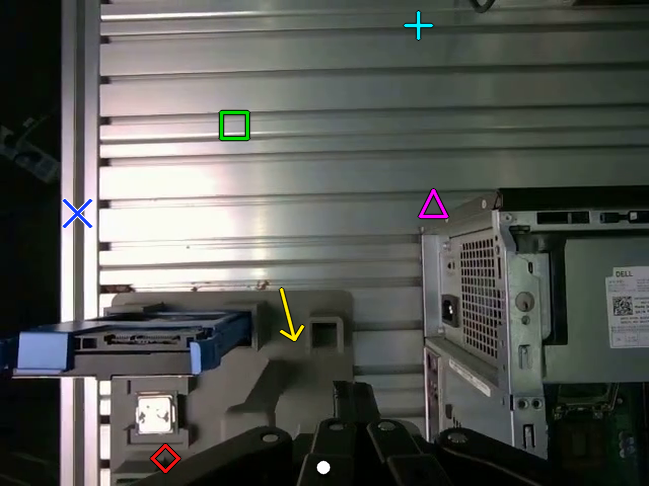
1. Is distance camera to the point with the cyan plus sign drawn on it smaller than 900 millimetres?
Yes.
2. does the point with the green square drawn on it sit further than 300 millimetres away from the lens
Yes.
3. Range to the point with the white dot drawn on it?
About 88 millimetres.
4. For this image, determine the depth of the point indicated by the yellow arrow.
About 358 millimetres.
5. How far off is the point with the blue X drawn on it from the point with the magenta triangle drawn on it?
About 330 millimetres.
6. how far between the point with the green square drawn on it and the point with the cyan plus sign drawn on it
About 197 millimetres.
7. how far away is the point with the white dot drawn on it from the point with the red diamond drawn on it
About 324 millimetres.
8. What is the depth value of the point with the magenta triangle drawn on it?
About 368 millimetres.
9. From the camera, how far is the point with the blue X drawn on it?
About 370 millimetres.
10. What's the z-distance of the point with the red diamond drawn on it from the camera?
About 348 millimetres.
